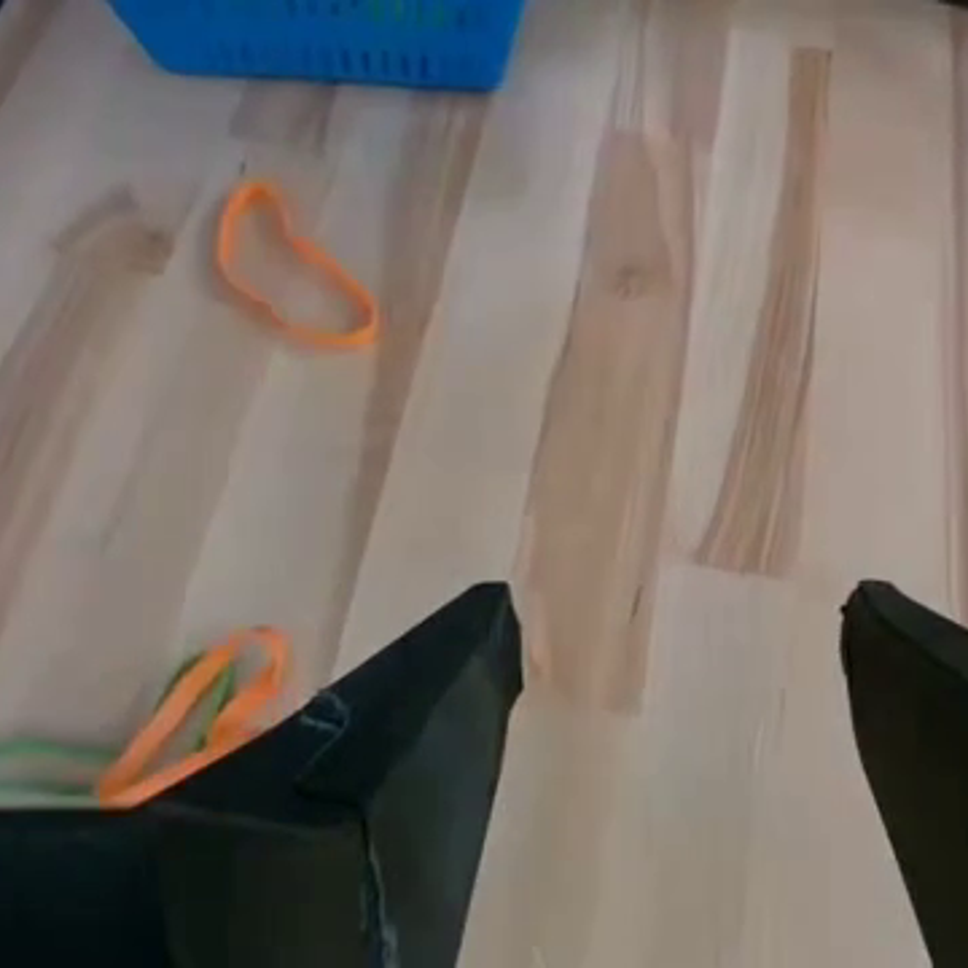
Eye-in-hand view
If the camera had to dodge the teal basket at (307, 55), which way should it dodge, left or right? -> Right.
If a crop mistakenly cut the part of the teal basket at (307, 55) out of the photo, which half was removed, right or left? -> Left.
